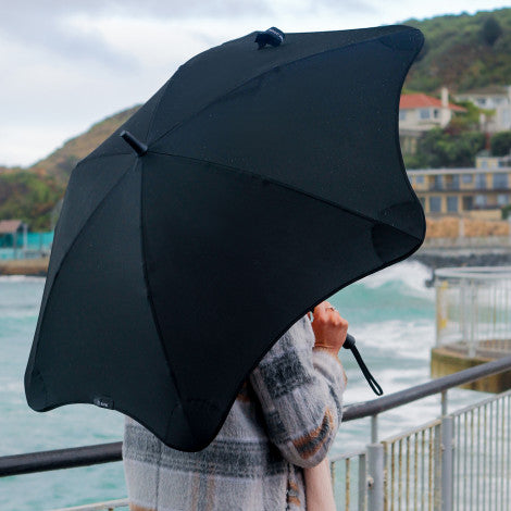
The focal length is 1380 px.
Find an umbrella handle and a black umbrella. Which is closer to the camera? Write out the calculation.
Umbrella handle: pixel (361, 363), depth ~ 280.5 cm
Black umbrella: pixel (224, 225), depth ~ 239.4 cm
Depths: 239.4 < 280.5
Closer to the camera: black umbrella
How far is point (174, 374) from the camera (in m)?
2.354
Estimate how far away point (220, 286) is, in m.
2.380
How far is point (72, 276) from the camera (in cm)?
259.1
